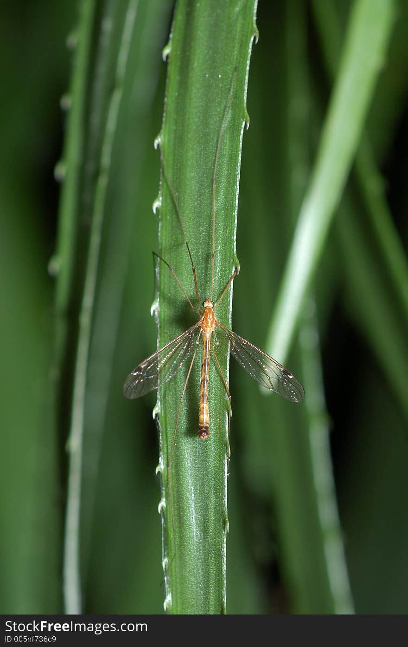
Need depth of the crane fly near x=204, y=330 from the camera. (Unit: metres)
It's about 0.107 m away.

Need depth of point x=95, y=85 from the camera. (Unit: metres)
It's about 0.103 m away.

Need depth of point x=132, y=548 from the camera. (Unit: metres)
It's about 0.128 m away.

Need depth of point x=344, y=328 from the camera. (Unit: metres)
It's about 0.139 m away.

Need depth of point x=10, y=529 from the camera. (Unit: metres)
It's about 0.127 m away.

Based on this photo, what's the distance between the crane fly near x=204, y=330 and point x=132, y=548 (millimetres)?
Just about 40 mm.

